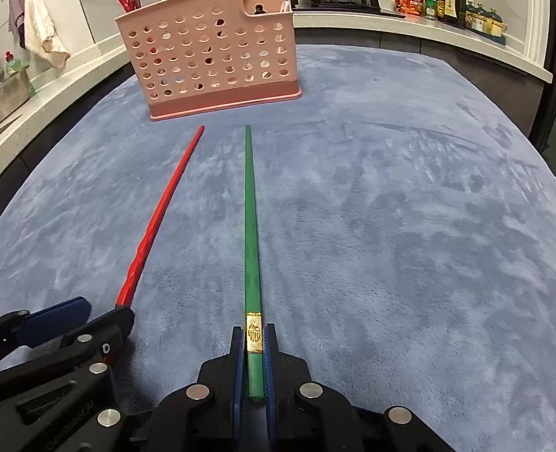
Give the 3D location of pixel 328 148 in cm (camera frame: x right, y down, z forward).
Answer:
(4.3, -6.6, 23.7)

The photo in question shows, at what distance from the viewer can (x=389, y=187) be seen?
0.199 m

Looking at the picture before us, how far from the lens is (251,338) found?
4.63 inches

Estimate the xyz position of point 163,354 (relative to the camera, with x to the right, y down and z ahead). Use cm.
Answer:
(-6.0, 6.7, 13.2)

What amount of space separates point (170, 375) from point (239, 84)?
0.291m

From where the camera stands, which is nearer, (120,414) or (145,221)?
(120,414)

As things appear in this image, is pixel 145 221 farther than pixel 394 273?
Yes

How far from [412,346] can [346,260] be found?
0.062 m

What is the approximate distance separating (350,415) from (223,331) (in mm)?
91

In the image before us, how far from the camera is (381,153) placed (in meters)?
0.228

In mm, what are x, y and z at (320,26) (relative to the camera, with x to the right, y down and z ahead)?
(121, -532, 619)

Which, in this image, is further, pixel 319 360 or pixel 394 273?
pixel 394 273

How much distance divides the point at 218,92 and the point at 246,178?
5.86 inches

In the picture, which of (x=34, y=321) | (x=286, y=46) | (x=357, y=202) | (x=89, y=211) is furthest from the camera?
(x=286, y=46)

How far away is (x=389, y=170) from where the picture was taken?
0.698 ft

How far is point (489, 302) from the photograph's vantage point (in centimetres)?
13.2

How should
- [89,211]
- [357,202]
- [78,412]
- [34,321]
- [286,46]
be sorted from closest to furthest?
1. [78,412]
2. [34,321]
3. [357,202]
4. [89,211]
5. [286,46]

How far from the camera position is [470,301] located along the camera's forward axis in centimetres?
13.4

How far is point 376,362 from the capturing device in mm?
121

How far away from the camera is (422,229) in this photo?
0.561 feet

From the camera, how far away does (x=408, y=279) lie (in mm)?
148

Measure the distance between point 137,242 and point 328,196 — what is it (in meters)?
0.138

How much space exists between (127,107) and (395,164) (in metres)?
0.395
